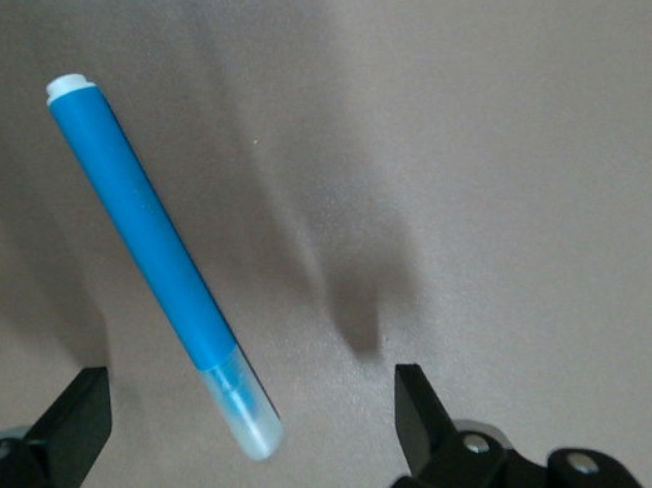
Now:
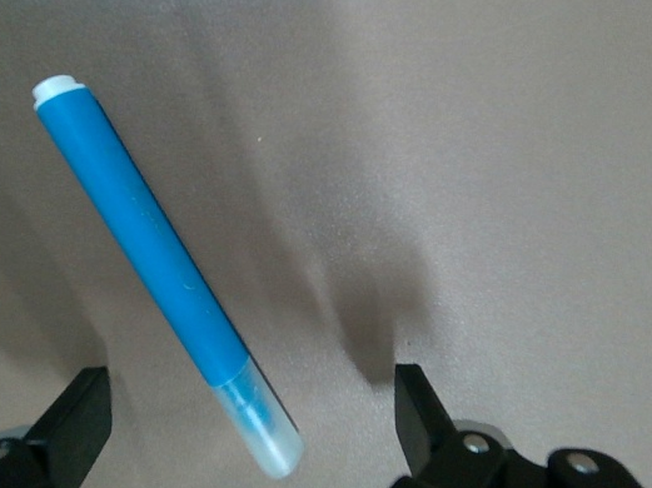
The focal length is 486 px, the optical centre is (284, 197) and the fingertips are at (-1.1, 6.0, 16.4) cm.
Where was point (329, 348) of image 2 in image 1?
[312, 340]
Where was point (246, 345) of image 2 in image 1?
[234, 334]
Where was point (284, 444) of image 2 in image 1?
[265, 429]
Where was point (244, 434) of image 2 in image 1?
[228, 418]
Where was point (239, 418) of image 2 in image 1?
[224, 402]
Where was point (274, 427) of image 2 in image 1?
[257, 412]
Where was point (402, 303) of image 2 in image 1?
[382, 301]
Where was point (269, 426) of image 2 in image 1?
[252, 410]
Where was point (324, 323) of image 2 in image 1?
[309, 316]
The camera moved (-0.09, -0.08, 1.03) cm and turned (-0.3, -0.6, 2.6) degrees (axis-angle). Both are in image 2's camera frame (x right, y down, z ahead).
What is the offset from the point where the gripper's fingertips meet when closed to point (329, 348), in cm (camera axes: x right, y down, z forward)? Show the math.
Match in image 1: (312, 340)
Lens distortion: small
Corrected for the turn = (312, 340) rotated by (0.3, 0.6, -2.6) degrees = (323, 336)
Disparity in y = 336 - 348 = -12 px
Pixels from centre = 336 - 197 = 139 px
Depth = (focal length * move down - pixels from centre * move ahead) / disparity = (486 * (-0.08) - 139 * 1.03) / (-12) = (-38.88 - 143.17) / (-12) = -182.05 / (-12) = 15.2 cm
Right of the camera = (x - centre x) * depth / focal length = (329 - 284) * 15.2 / 486 = 1.4 cm
Down from the camera = (y - centre y) * depth / focal length = (348 - 197) * 15.2 / 486 = 4.7 cm
From the fingertips = (right, down, depth) - fingertips = (1.4, 4.7, 15.2) - (-1.1, 6.0, 16.4) = (2.5, -1.3, -1.2) cm
Between the fingers? maybe
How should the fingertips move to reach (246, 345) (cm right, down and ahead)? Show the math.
Match in image 1: (234, 334)
Lens distortion: small
Corrected for the turn = (234, 334) rotated by (0.3, 0.6, -2.6) degrees = (245, 333)
Disparity in y = 333 - 345 = -12 px
Pixels from centre = 333 - 197 = 136 px
Depth = (focal length * move down - pixels from centre * move ahead) / disparity = (486 * (-0.08) - 136 * 1.03) / (-12) = (-38.88 - 140.08) / (-12) = -178.96 / (-12) = 14.9 cm
Right of the camera = (x - centre x) * depth / focal length = (246 - 284) * 14.9 / 486 = -1.2 cm
Down from the camera = (y - centre y) * depth / focal length = (345 - 197) * 14.9 / 486 = 4.5 cm
From the fingertips = (right, down, depth) - fingertips = (-1.2, 4.5, 14.9) - (-1.1, 6.0, 16.4) = (-0.1, -1.5, -1.5) cm
Between the fingers? maybe
